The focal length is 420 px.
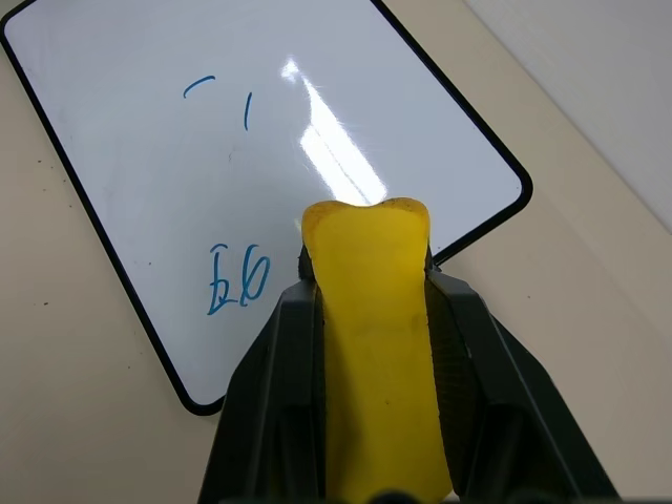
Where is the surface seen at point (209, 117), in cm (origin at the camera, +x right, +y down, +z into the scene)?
(-6.6, -7.3, 22.5)

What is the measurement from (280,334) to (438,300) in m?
0.03

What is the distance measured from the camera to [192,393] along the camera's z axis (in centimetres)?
19.2

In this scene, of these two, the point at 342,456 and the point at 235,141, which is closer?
the point at 342,456

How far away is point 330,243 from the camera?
96 millimetres

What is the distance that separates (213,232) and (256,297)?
41mm

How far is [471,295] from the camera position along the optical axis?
82mm

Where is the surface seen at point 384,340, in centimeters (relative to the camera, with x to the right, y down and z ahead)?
(1.2, 1.9, 8.8)

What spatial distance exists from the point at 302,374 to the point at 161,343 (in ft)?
0.51

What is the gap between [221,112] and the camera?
225 mm

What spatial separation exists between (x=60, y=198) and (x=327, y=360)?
0.21m

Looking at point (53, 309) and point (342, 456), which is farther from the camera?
point (53, 309)

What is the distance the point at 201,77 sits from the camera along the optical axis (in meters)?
0.23

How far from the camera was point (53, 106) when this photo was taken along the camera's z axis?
0.793ft

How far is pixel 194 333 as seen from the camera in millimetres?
197

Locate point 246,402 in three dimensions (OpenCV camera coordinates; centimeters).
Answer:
(-1.3, 2.3, 6.3)

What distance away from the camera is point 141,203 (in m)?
0.22

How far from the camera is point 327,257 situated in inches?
3.75

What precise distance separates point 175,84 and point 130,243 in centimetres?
9.4

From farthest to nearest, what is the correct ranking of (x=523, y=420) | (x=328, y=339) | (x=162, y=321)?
(x=162, y=321), (x=328, y=339), (x=523, y=420)

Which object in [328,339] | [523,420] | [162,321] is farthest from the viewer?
[162,321]
